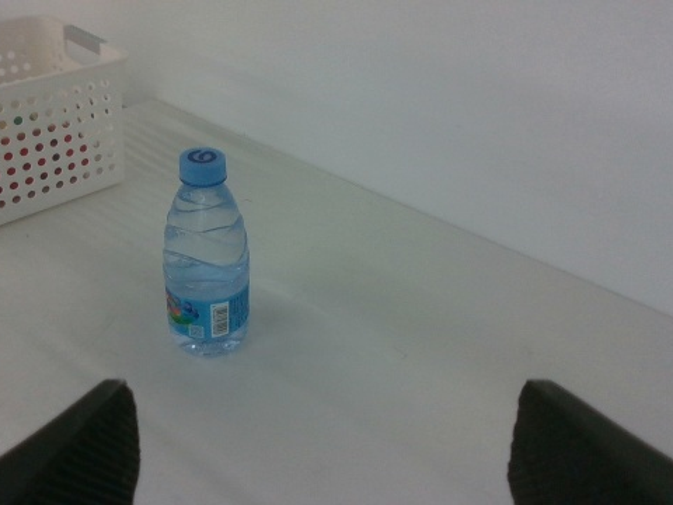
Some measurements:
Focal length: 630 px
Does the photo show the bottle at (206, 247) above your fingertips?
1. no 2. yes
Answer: 2.
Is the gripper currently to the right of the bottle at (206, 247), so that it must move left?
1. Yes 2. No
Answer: 1.
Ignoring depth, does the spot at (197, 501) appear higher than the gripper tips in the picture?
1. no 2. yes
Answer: 1.
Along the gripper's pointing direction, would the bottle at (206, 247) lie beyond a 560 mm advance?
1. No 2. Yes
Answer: 1.
